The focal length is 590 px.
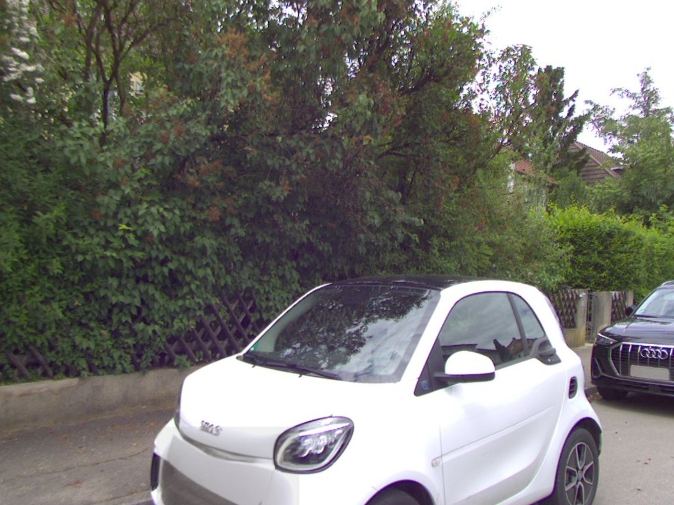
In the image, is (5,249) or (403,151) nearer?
(5,249)

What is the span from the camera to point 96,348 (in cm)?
528

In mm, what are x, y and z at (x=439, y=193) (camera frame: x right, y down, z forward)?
(1267, -700, 7516)

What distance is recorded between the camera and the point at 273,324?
3790 millimetres

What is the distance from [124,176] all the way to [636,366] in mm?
6268

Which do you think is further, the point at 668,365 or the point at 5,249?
the point at 668,365

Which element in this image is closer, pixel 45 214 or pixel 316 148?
pixel 45 214

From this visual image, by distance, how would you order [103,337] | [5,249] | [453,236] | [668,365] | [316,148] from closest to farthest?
1. [5,249]
2. [103,337]
3. [316,148]
4. [668,365]
5. [453,236]

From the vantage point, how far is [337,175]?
7.07 metres

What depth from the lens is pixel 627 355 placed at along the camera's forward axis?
24.4 feet

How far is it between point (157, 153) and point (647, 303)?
7069 mm

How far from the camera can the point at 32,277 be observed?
16.2 ft

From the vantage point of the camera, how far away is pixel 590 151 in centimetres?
3903

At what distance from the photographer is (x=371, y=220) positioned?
7.24m

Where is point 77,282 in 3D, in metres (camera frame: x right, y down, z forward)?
(-2.42, 0.27, 5.26)

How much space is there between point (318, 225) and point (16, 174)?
3.46m

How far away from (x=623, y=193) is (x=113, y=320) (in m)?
28.3

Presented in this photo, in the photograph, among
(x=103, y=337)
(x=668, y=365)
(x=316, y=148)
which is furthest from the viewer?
(x=668, y=365)

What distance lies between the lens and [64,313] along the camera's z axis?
5.09 metres

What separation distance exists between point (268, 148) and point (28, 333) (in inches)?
113

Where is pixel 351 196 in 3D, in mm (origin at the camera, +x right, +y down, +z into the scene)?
(165, -655, 7224)

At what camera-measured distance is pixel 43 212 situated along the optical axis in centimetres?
496

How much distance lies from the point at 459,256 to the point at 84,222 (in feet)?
20.3
